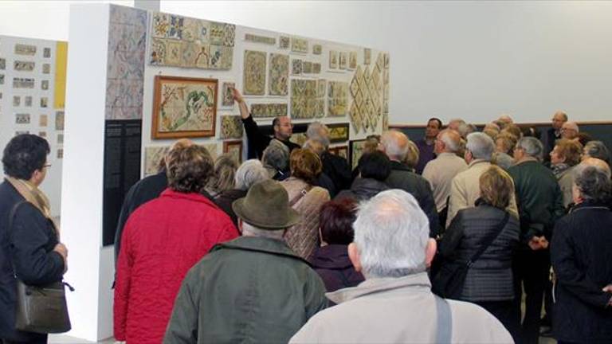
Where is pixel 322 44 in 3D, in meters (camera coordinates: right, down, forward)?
(0.21, -1.64, 10.94)

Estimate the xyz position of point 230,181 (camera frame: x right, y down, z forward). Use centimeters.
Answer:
(-52, 7, 584)

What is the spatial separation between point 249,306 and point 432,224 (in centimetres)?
371

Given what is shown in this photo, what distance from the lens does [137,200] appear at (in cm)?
585

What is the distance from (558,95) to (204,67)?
884cm

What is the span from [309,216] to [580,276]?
1826 mm

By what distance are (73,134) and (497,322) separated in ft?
18.3

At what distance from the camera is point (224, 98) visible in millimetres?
8672

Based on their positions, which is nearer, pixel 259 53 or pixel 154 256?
pixel 154 256

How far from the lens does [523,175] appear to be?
7.25 metres

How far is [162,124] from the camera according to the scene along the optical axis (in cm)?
768

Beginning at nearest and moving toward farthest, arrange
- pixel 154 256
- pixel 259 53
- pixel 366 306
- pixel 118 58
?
pixel 366 306 < pixel 154 256 < pixel 118 58 < pixel 259 53

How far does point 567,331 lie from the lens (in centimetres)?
552

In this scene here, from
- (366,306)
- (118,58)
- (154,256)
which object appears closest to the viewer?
(366,306)

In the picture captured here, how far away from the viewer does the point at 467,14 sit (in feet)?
52.1

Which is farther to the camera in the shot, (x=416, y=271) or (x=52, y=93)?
(x=52, y=93)

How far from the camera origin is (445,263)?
601 centimetres

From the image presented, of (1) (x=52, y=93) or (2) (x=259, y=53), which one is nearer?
(2) (x=259, y=53)

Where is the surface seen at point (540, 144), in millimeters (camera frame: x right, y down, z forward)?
(2047, -240, 7445)

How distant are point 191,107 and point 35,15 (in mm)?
10800

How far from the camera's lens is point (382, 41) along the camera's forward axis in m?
16.7

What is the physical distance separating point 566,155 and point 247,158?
3357 mm

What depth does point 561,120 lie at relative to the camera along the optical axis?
1259cm
